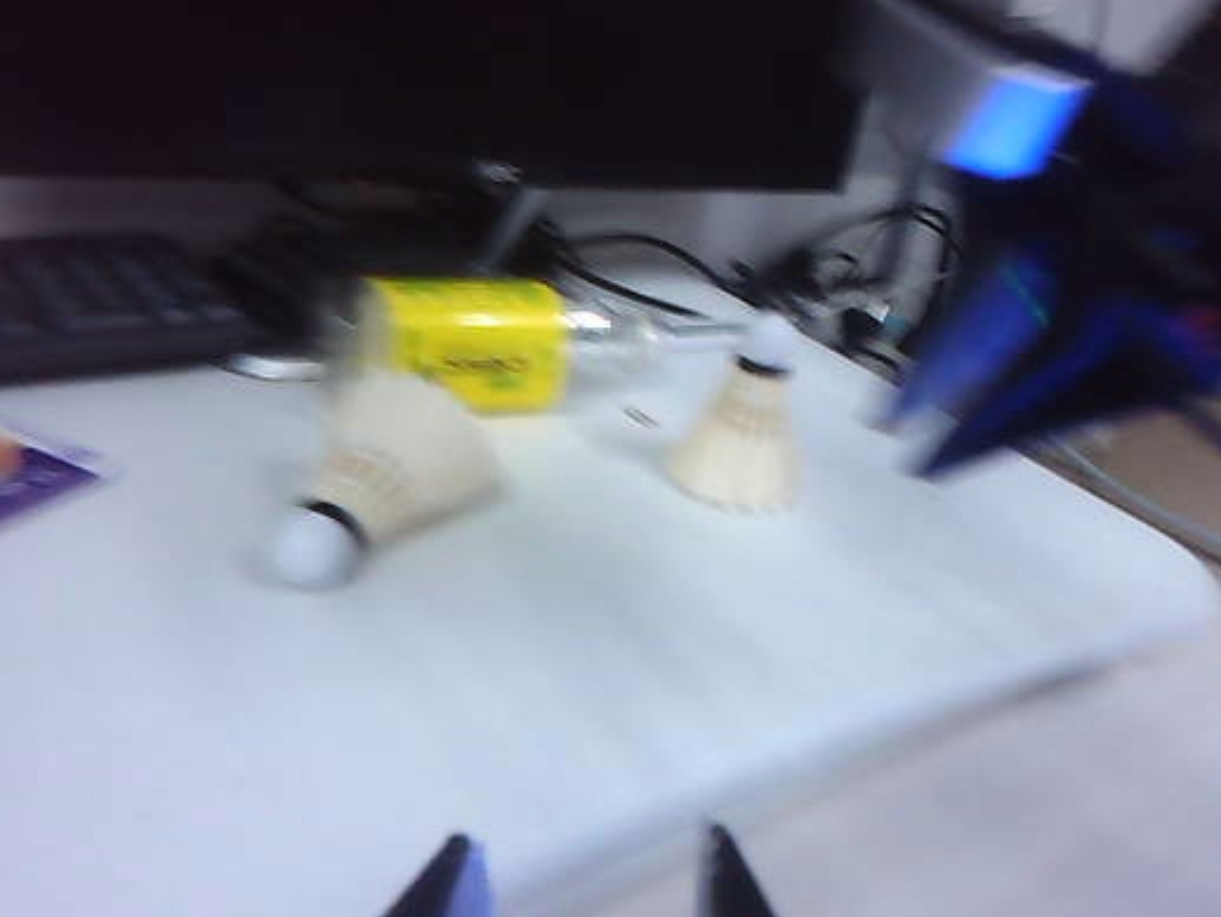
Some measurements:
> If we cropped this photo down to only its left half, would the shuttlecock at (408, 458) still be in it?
Yes.
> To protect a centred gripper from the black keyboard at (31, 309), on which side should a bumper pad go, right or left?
Left.
